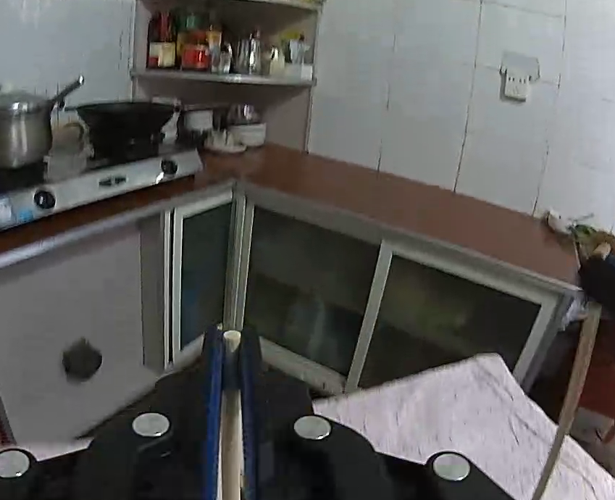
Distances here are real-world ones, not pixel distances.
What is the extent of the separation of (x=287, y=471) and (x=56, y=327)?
117.2 cm

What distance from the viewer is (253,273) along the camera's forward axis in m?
1.589

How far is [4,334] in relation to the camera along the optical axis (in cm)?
86.9

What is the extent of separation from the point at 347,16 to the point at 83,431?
1.845 meters

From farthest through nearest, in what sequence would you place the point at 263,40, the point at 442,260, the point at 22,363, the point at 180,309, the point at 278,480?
1. the point at 263,40
2. the point at 180,309
3. the point at 442,260
4. the point at 22,363
5. the point at 278,480

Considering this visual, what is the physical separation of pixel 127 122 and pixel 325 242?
708 mm

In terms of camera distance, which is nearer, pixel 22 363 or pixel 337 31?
pixel 22 363

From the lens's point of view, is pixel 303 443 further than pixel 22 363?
No

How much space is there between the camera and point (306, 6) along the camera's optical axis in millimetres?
1618

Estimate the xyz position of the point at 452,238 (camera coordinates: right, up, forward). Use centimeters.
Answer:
(41.0, 3.0, 121.6)

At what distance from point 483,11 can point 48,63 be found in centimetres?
158.9

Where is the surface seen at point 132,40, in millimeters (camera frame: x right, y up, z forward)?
(-673, 842, 1546)

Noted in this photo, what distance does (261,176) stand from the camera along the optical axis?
152.2cm

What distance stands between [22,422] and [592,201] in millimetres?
2000

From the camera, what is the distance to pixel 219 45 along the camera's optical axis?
162.4 cm

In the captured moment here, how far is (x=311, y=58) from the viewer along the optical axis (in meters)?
1.776

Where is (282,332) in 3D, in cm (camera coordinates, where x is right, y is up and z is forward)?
(-8.8, -30.2, 161.4)

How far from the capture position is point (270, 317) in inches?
63.81

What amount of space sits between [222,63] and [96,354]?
1177mm

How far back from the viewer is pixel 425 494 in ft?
0.229

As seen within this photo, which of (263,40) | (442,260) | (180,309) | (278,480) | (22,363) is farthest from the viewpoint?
(263,40)

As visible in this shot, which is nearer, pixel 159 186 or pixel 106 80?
pixel 159 186

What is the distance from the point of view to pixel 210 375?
3.75 inches
